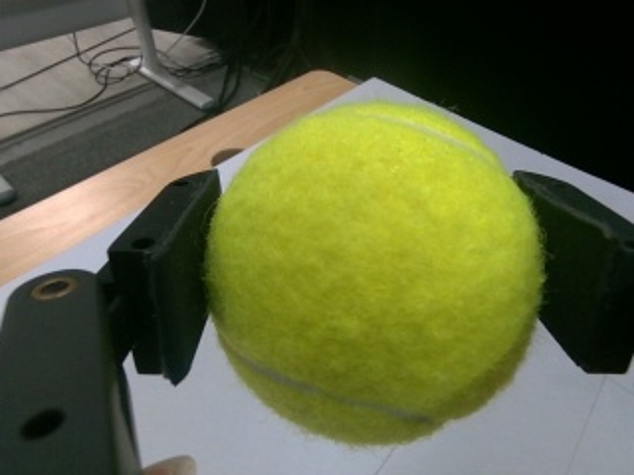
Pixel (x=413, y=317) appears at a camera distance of 7.3 cm.
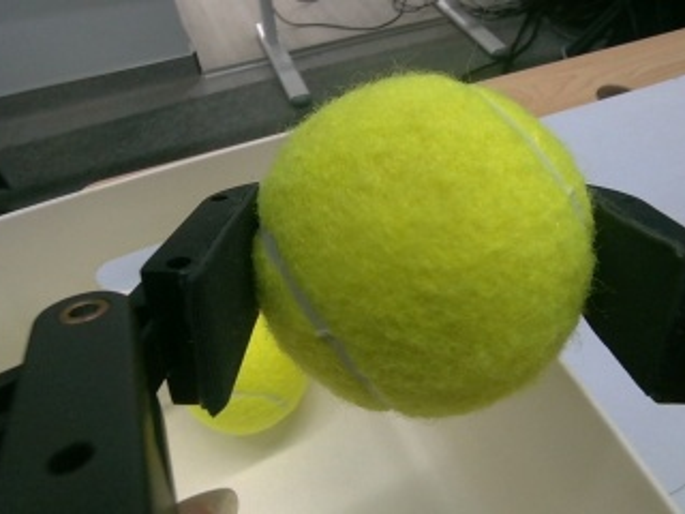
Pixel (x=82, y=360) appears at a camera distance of 6.6 cm.
